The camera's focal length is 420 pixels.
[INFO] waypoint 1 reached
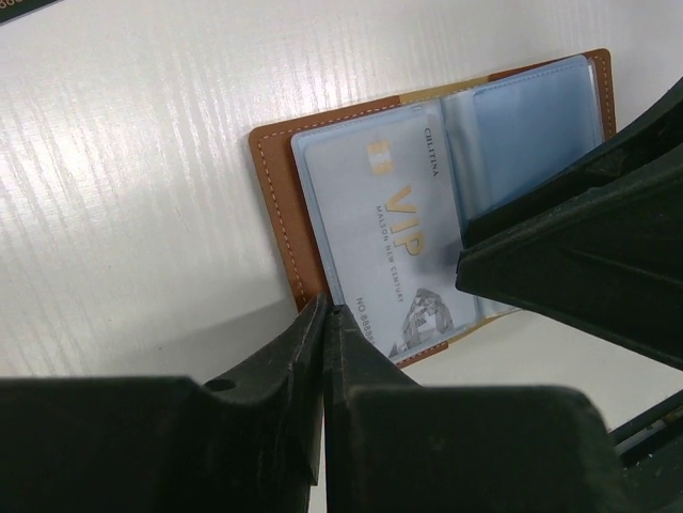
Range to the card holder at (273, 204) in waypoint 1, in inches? 5.7 inches.
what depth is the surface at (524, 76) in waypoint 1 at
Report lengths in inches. 6.5 inches.
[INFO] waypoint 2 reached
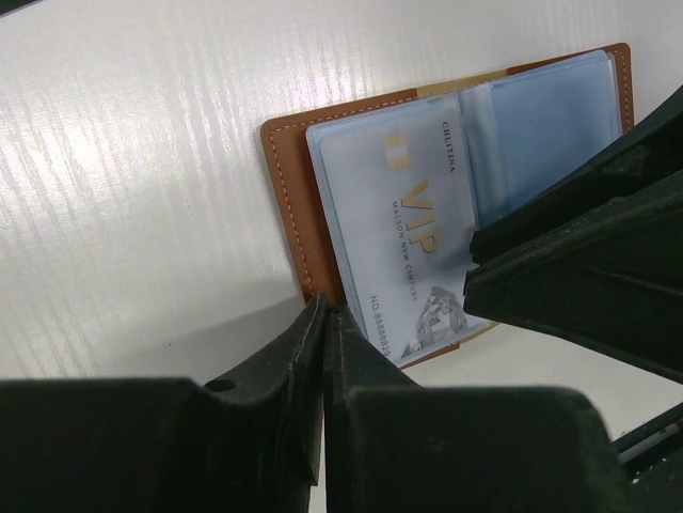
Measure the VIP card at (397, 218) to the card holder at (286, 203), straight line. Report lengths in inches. 1.6 inches.
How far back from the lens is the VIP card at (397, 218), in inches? 5.9 inches.
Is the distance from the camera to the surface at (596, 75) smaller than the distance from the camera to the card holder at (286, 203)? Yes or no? No.
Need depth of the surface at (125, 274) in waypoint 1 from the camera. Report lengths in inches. 5.3 inches.
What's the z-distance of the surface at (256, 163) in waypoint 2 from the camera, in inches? 5.5 inches.
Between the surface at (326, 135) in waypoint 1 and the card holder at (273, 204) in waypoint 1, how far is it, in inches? 1.2 inches.
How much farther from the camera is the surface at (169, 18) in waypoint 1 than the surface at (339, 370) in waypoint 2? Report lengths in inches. 1.7 inches.
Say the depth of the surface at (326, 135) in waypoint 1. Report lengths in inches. 5.6 inches.
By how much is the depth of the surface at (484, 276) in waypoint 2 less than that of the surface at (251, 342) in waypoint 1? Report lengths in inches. 1.1 inches.
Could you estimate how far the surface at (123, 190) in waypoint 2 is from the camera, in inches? 5.0 inches.
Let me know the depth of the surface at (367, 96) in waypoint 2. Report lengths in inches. 5.9 inches.
